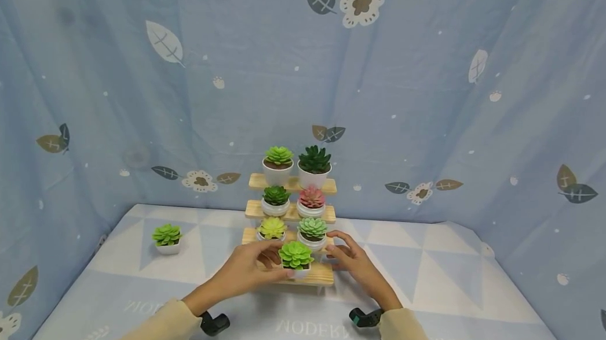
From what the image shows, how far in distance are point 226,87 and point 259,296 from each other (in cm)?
48.5

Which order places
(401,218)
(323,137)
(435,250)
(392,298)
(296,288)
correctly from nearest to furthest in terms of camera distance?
(392,298) → (296,288) → (323,137) → (435,250) → (401,218)

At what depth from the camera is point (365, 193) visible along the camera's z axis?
781mm

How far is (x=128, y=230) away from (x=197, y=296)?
390 mm

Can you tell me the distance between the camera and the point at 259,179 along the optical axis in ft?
2.05

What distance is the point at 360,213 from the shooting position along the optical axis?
833 mm

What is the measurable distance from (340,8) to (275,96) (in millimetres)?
203

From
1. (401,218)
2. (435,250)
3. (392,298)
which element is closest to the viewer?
(392,298)

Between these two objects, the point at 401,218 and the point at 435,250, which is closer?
the point at 435,250

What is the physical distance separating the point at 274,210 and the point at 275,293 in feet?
0.68

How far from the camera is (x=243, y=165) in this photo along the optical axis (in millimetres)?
685

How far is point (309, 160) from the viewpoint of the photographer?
1.874 ft

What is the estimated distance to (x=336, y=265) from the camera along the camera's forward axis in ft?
2.13

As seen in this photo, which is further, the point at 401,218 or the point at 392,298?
the point at 401,218

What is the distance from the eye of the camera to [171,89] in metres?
0.54

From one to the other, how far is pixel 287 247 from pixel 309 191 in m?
0.14

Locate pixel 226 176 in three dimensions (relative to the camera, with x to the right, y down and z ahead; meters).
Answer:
(-0.200, 0.020, 0.704)

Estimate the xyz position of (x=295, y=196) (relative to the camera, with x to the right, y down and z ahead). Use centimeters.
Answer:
(-1.8, 6.6, 62.6)

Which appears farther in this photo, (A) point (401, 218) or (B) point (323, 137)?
(A) point (401, 218)

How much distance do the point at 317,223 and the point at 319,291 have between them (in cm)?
17.8

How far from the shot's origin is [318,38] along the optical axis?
1.685 feet

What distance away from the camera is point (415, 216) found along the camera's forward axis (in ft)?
2.84

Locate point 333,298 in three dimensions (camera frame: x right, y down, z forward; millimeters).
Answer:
(66, 311, 594)
